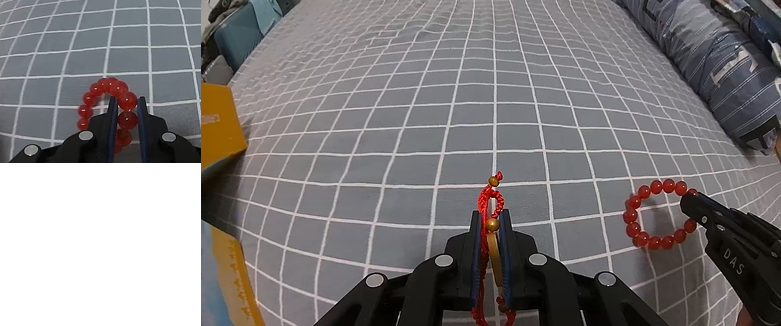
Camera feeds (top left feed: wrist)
What's the camera depth reading for the bedspread near (124,1)?
(A) 25.2 centimeters
(B) 11.9 centimeters
(A)
Would you say the surface at (70,87) lies more than 43 centimeters from where the camera is?
(A) No
(B) Yes
(A)
In this picture, how far from the camera is the surface at (146,151)?
(A) 4.4 centimeters
(B) 7.1 centimeters
(C) 11.3 centimeters
(D) 17.9 centimeters
(B)
